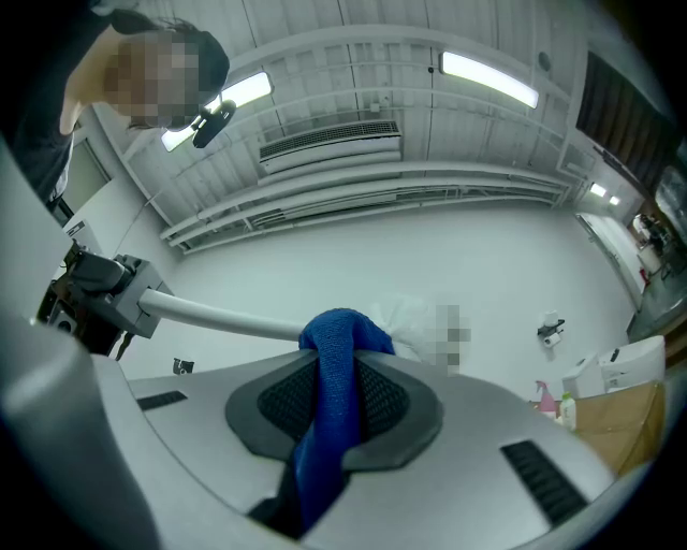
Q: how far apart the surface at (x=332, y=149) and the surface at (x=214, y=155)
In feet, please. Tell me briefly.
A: Looks like 4.3 feet.
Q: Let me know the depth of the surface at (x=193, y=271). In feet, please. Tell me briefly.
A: Close to 5.6 feet.
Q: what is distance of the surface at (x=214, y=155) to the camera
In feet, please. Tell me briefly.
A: Looks like 4.1 feet.
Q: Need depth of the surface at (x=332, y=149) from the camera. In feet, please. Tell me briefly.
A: About 4.1 feet.
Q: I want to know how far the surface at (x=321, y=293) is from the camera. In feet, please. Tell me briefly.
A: Estimated at 4.0 feet.
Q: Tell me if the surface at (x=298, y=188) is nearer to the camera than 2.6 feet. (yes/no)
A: no
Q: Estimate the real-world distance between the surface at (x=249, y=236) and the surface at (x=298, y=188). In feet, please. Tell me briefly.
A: ~2.9 feet
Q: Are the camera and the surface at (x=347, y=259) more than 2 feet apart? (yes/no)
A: yes
